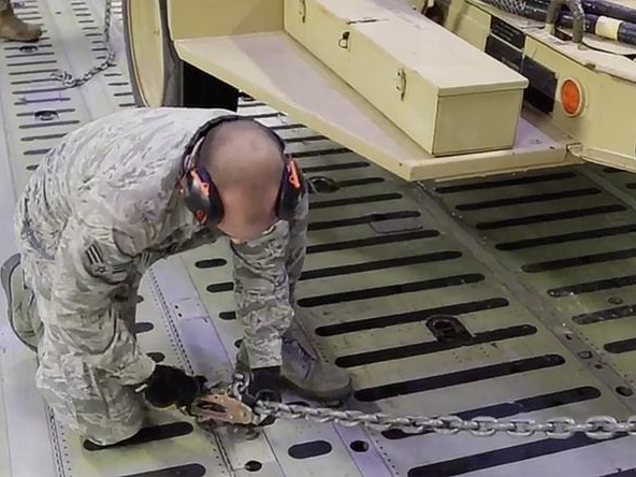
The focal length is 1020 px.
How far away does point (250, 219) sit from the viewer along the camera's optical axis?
5.66 ft

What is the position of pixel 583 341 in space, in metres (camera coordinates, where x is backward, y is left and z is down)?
(-2.62, -0.67, 0.26)

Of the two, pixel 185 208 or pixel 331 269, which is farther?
pixel 331 269

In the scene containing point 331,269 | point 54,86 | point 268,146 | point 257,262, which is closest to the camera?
point 268,146

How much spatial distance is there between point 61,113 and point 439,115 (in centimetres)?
223

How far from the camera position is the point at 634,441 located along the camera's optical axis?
7.52ft

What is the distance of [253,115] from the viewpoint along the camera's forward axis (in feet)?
12.7

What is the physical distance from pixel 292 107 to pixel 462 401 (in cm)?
79

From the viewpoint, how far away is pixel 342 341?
8.54 feet

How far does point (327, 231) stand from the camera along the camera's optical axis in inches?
123

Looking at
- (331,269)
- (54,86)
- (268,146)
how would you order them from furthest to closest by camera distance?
(54,86)
(331,269)
(268,146)

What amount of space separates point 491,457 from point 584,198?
1390 millimetres

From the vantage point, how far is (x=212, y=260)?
9.70ft

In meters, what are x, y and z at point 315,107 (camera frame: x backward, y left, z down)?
(-2.35, 0.01, -0.30)

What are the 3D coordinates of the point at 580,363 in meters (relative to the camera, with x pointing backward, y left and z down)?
(-2.53, -0.64, 0.31)

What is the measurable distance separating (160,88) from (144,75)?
0.96ft

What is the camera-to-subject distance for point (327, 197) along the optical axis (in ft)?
10.9

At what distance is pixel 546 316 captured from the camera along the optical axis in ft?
8.92

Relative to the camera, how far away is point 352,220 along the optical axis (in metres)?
3.18

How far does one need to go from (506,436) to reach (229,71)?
1.14 m

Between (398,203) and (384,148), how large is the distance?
119cm

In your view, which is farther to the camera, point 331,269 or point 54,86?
point 54,86

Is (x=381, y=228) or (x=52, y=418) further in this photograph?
(x=381, y=228)
